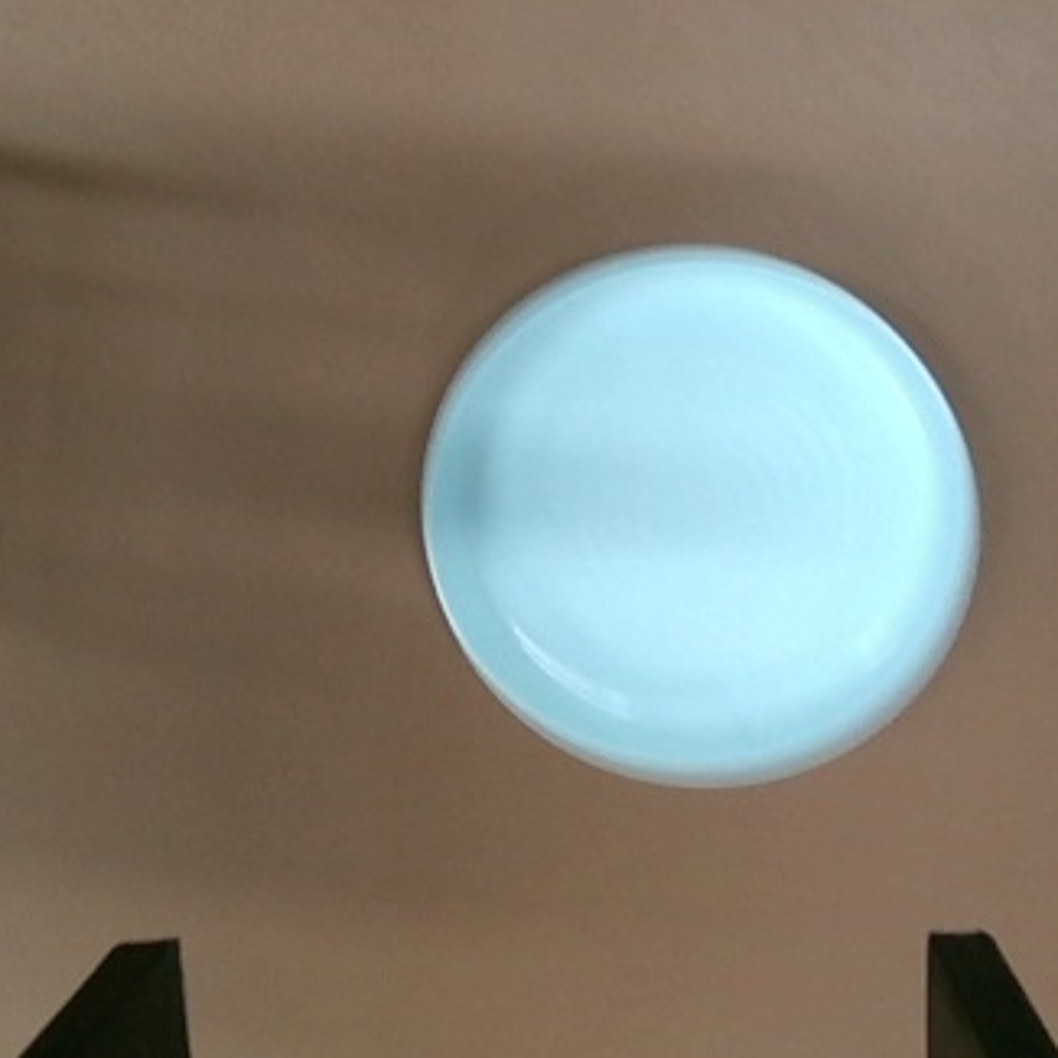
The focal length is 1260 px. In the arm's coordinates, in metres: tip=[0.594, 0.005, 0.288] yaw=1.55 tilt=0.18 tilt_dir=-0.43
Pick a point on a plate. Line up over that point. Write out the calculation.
Plate: pixel (701, 515)
Spot straight below the gripper: (657, 448)
Offset right in the picture ≈ 0.016 m
Offset up in the picture ≈ -0.025 m
Picture right, in the arm's axes = (cos(yaw), sin(yaw)) = (cos(1.55), sin(1.55)) = (0.021, 1.000)
Picture up, in the arm's axes = (-sin(yaw), cos(yaw)) = (-1.000, 0.021)
Move = offset right · picture right + offset up · picture up = 0.016 · (0.021, 1.000) + (-0.025) · (-1.000, 0.021) = (0.025, 0.015) m
New position = tip + move = (0.594, 0.005) + (0.025, 0.015) = (0.619, 0.020) m
Distance to move = √(0.025² + 0.015²) = 0.029 m
Lined up before moving (within 0.02 m)? 0.029 ≥ 0.02, so no
